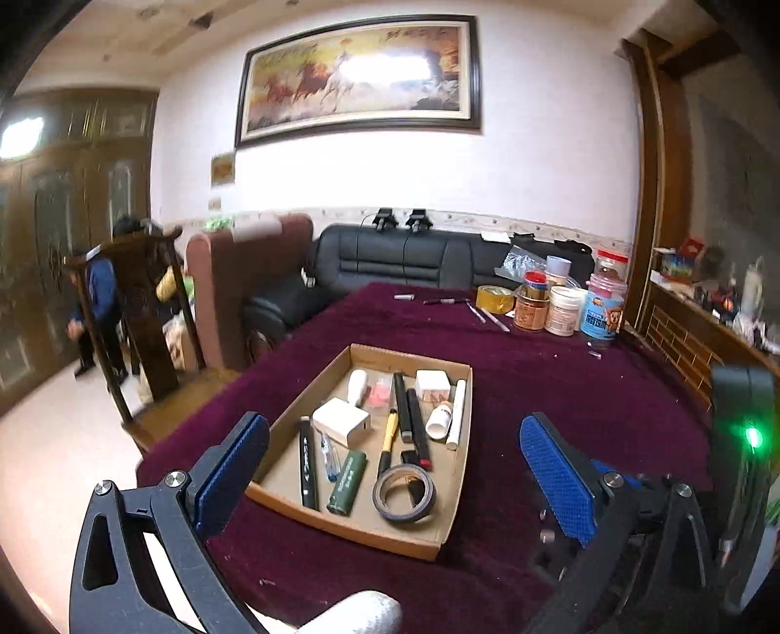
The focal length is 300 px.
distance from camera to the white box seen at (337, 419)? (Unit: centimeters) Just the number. 33.9
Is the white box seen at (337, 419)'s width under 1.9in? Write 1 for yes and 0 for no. 0
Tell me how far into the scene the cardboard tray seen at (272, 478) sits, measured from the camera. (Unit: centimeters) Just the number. 27.6
